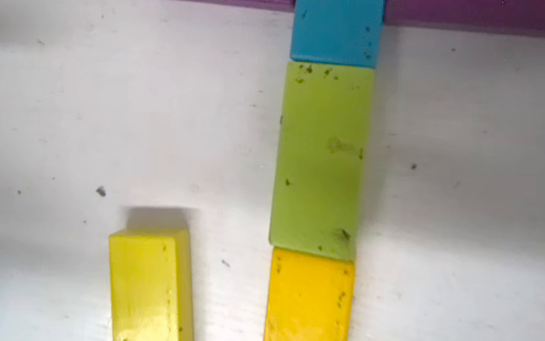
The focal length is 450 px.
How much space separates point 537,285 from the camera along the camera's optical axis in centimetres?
16.3

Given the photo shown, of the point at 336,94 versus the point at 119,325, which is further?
the point at 119,325

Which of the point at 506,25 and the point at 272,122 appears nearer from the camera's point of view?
the point at 506,25

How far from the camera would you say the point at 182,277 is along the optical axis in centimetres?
17.8

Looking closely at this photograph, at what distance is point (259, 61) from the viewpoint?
0.172 m

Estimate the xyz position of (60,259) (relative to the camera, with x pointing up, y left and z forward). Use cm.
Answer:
(-3.6, 9.4, 19.6)

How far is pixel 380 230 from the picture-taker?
0.171m

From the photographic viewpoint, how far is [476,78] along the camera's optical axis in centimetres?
16.0

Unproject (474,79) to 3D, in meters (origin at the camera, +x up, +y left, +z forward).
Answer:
(0.030, -0.069, 0.160)

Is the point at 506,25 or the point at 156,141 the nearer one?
the point at 506,25

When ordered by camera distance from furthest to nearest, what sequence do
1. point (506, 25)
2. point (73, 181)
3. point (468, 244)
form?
point (73, 181), point (468, 244), point (506, 25)

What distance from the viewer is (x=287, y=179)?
0.524ft

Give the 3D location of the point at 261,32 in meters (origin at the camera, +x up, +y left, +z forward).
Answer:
(0.050, 0.005, 0.171)

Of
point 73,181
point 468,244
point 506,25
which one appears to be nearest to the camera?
point 506,25

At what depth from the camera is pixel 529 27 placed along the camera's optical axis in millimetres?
142

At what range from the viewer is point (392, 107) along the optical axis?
0.166 m

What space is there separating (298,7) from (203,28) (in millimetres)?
41

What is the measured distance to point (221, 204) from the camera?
0.181m

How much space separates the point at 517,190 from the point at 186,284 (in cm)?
12.4

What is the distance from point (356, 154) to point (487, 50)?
57 mm

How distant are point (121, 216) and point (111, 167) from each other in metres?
0.020

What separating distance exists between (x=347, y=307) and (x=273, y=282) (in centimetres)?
2.6

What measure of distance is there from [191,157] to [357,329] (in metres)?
0.087
